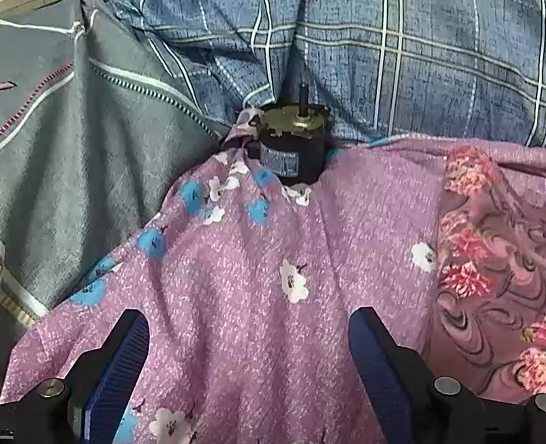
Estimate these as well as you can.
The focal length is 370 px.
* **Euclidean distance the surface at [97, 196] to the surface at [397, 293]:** 20.6 centimetres
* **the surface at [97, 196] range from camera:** 23.0 centimetres
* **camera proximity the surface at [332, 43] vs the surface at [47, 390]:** The surface at [47, 390]
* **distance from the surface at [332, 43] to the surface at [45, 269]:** 29.9 centimetres
